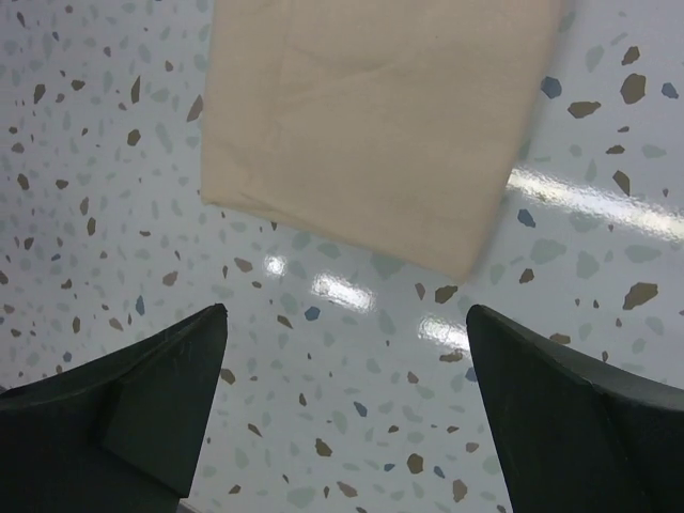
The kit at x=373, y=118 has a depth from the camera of 30.5 cm.
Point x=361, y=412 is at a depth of 36.9 cm.
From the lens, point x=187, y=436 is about 11.3 cm away.
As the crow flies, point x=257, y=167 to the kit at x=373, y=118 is 10.4 cm.
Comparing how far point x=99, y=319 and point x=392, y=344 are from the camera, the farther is point x=99, y=319.
